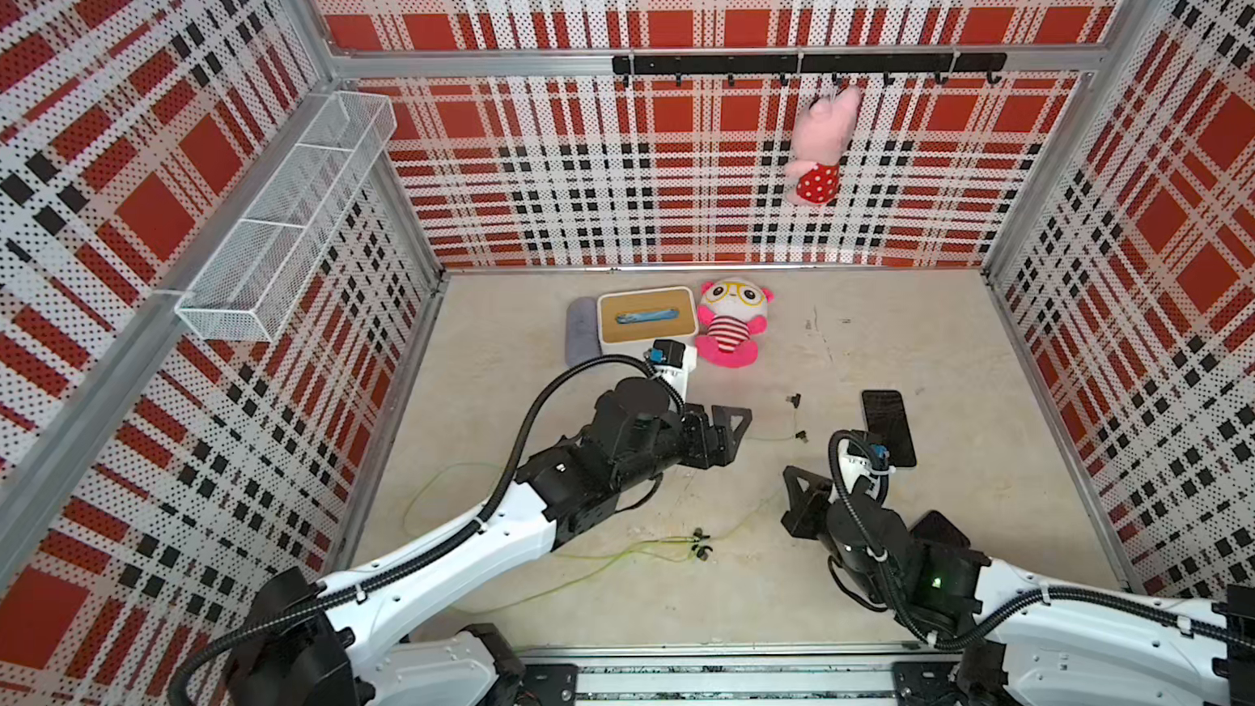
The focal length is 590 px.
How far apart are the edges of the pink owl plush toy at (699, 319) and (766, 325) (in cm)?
12.3
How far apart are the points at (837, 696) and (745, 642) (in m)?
0.131
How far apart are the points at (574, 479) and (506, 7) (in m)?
0.697
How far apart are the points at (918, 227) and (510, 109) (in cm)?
81.6
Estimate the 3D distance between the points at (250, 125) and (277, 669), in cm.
67.0
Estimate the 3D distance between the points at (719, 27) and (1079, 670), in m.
0.911
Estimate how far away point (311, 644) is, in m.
0.464
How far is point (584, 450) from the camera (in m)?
0.594
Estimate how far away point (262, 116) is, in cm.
79.1
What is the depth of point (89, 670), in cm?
55.9
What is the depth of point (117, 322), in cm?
58.9
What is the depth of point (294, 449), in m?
0.850
